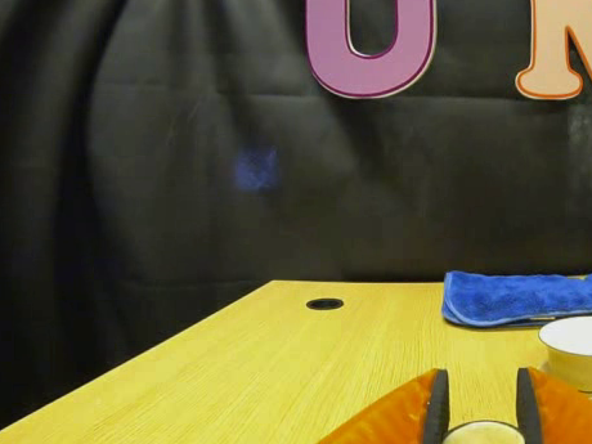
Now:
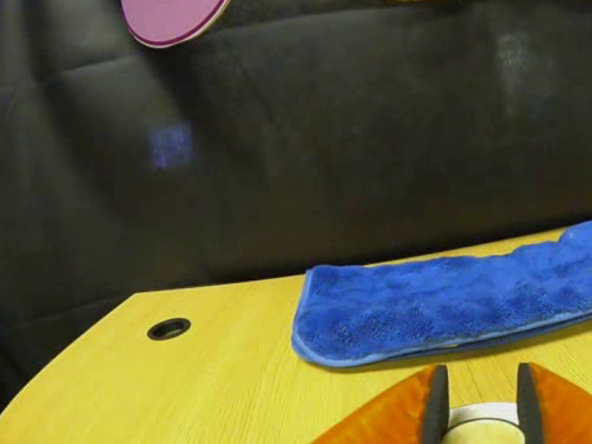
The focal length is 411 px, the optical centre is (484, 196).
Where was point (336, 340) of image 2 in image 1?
[480, 309]
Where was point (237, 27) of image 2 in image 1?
[412, 96]
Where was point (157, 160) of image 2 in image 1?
[325, 181]
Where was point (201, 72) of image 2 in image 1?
[379, 123]
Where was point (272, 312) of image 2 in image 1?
[412, 300]
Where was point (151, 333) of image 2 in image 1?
[309, 305]
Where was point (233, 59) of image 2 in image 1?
[408, 120]
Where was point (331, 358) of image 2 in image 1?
[477, 320]
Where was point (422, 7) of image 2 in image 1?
[543, 103]
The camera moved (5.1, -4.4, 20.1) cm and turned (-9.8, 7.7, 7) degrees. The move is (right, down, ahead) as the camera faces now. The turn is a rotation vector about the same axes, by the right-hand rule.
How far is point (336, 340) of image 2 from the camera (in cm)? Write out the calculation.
Same point in image 1: (480, 309)
Lens distortion: too large to triangulate
Depth ≈ 26.8 cm
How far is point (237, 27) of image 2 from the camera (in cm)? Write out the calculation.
Same point in image 1: (412, 96)
Lens distortion: too large to triangulate
Depth ≈ 35.8 cm
